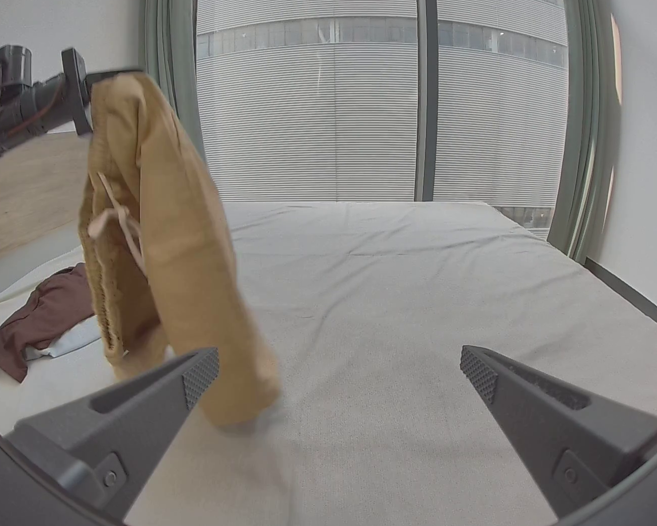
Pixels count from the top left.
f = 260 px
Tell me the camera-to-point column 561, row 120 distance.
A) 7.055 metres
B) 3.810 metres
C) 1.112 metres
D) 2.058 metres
C

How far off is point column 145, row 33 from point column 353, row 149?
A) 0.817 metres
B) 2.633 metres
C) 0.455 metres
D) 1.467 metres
D

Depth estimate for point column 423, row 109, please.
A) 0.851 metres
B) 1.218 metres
B

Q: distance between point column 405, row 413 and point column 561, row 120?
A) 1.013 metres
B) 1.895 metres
B

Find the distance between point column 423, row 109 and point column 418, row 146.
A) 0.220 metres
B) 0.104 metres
A

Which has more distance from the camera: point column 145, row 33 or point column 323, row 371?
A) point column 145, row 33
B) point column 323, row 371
A

